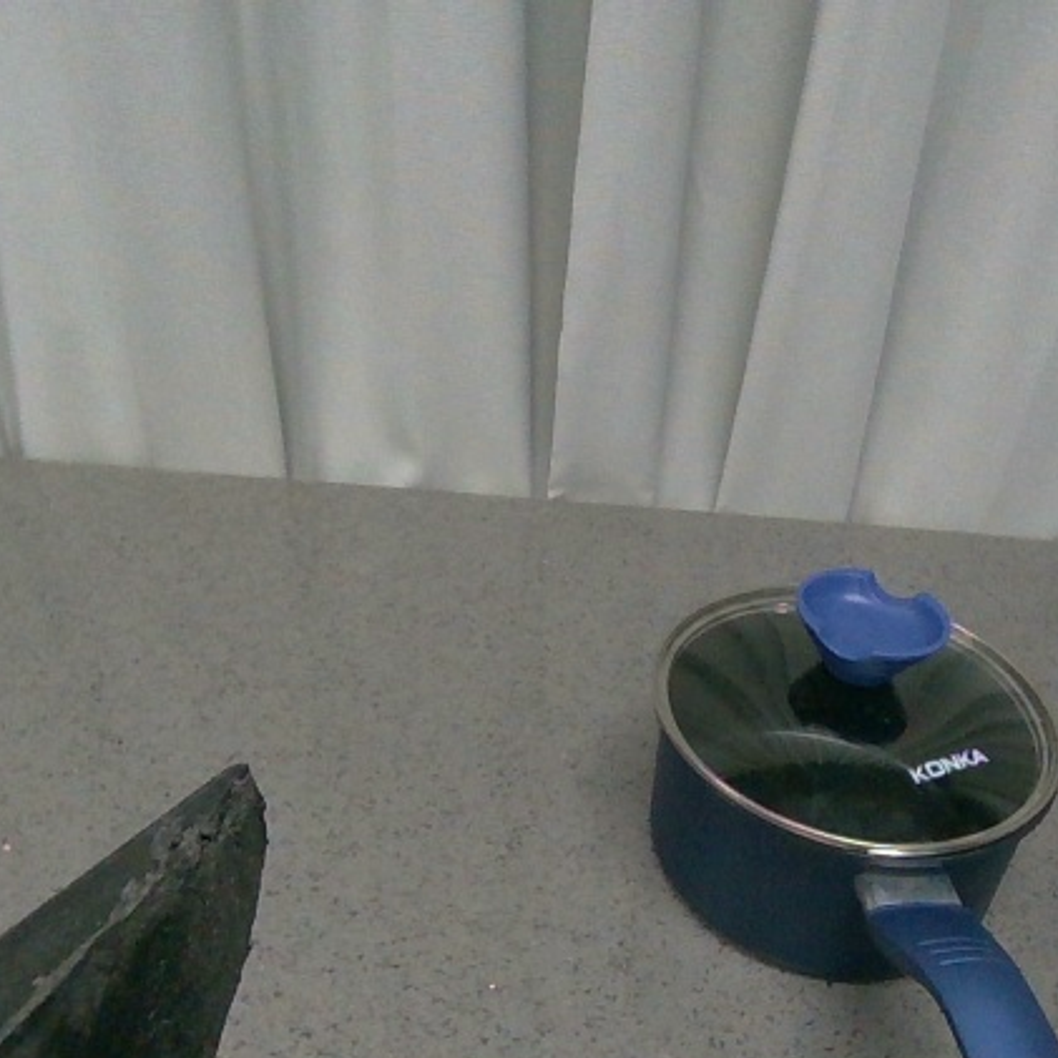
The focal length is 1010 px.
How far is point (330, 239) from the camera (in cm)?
65.7
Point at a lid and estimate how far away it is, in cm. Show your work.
Location: (926, 765)
Edges: (657, 686), (1055, 770)
Span in the image = sqrt((1055 - 657)^2 + (770 - 686)^2) = 407 px
Physical span: about 16.3 cm
Depth = focal length * physical span / span in the image = 1010 * 16.3 / 407 = 40.4 cm
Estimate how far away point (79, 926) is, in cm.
7.4
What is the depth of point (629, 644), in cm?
60.0
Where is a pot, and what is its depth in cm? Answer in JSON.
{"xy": [860, 760], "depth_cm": 39.5}
